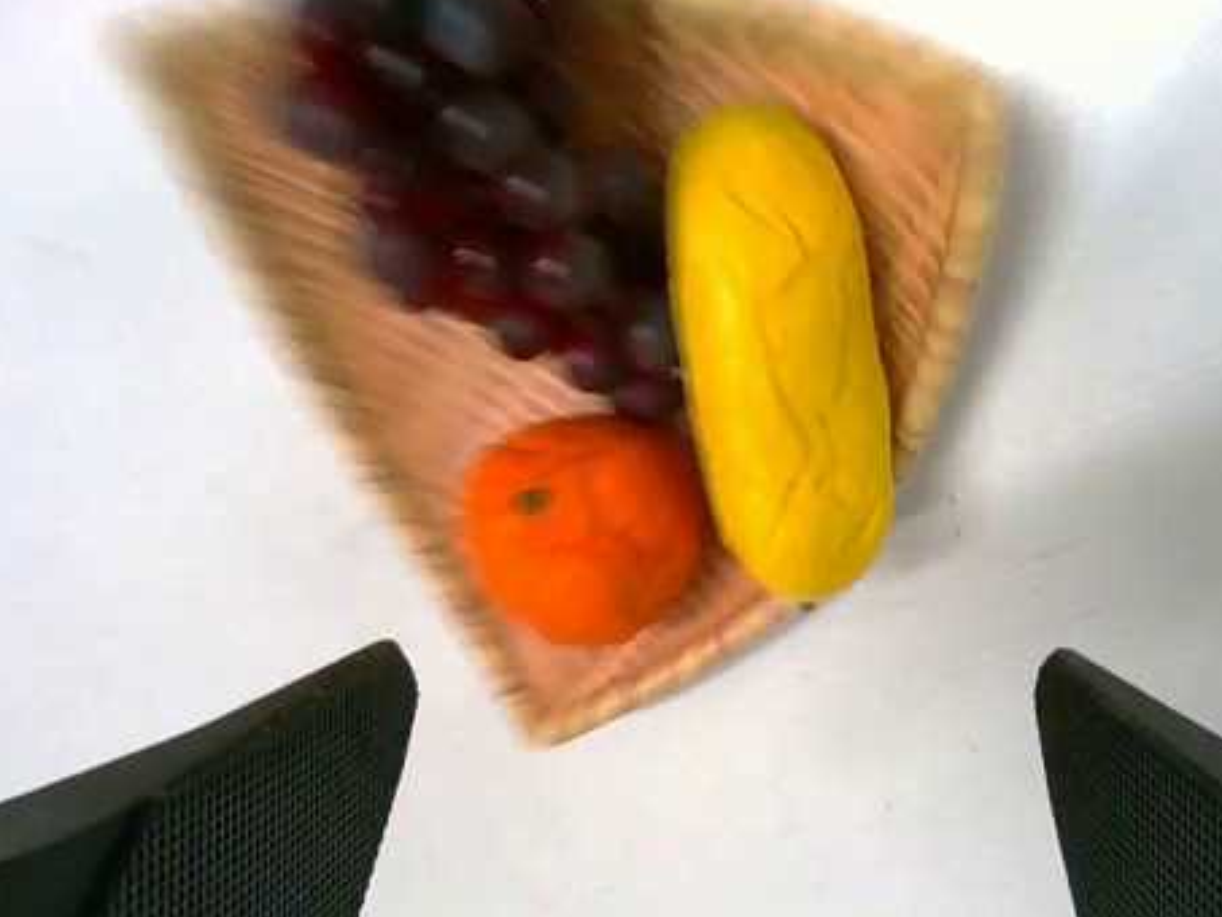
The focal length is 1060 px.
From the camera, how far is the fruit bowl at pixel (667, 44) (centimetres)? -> 29 cm
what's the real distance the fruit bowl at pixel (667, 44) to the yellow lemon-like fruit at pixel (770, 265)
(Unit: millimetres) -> 83 mm
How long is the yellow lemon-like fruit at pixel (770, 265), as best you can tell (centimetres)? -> 13 cm
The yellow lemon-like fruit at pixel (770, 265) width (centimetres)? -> 5 cm
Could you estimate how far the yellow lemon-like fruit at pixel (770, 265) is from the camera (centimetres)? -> 26 cm
